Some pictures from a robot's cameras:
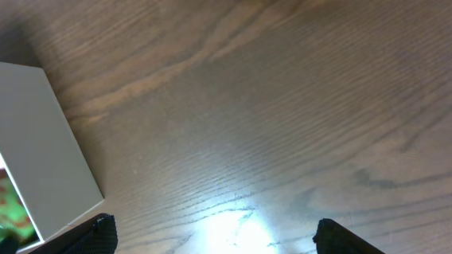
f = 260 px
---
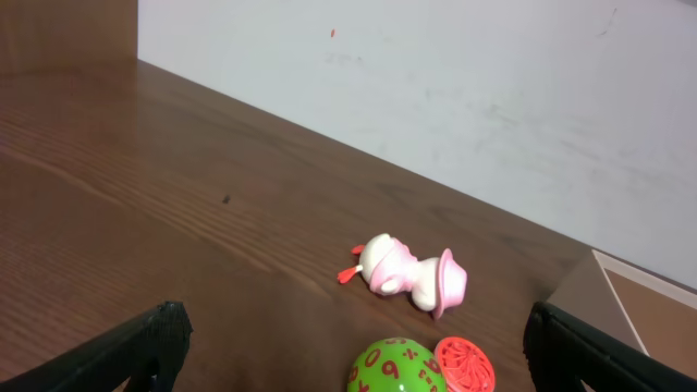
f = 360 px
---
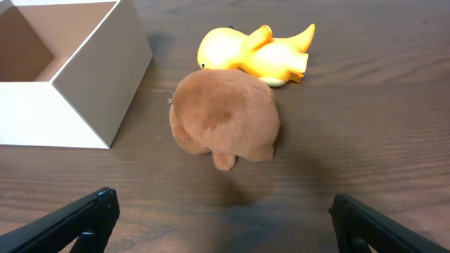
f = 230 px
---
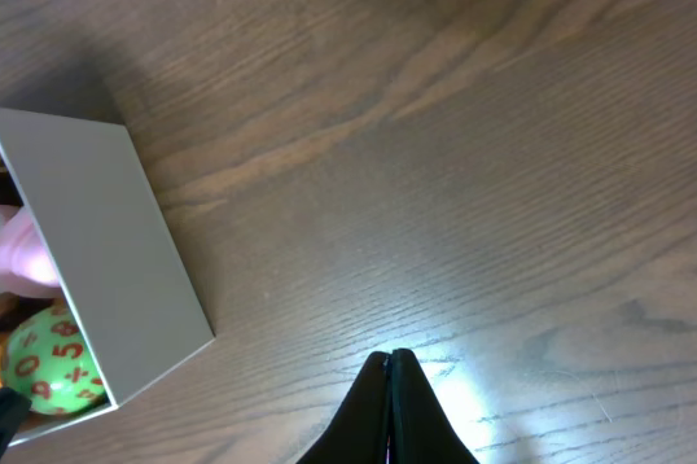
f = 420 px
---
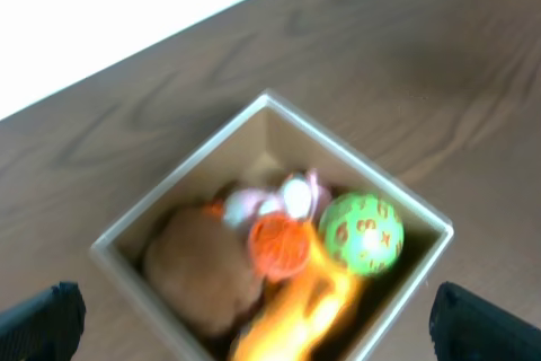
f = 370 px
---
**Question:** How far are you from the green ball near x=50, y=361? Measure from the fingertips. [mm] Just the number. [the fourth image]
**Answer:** 252

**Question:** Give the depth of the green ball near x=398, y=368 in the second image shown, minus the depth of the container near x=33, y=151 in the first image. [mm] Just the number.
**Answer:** -46

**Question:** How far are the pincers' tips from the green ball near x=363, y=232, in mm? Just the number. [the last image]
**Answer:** 195

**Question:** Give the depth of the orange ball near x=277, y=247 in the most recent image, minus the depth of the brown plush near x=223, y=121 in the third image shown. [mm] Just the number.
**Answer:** 101

